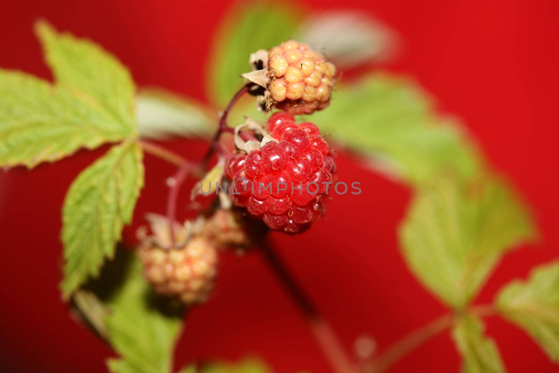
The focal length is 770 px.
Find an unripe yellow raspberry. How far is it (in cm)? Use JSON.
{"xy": [179, 263], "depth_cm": 11.6}
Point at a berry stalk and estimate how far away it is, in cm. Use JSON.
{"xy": [223, 123], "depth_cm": 10.7}
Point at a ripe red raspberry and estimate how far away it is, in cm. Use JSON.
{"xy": [284, 176], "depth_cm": 10.0}
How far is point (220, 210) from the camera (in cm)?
11.4
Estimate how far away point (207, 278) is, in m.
0.118
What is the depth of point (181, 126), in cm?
15.6
